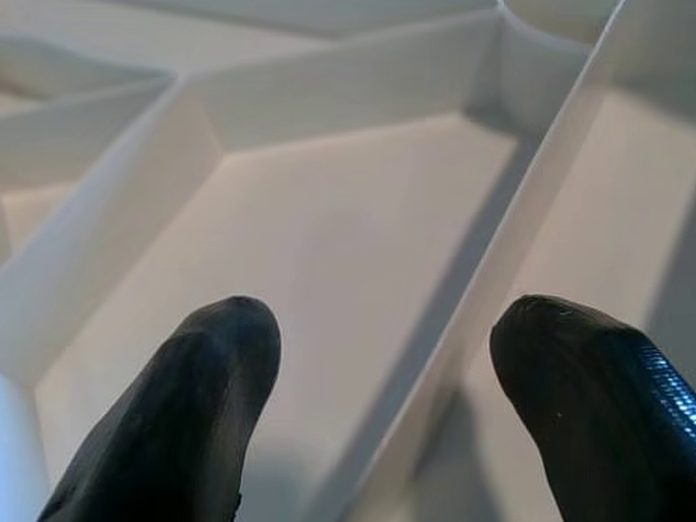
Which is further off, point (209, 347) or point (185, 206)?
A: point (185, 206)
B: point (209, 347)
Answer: A
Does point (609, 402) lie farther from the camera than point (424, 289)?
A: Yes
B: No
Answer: B
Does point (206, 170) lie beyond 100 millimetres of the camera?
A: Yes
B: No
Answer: A
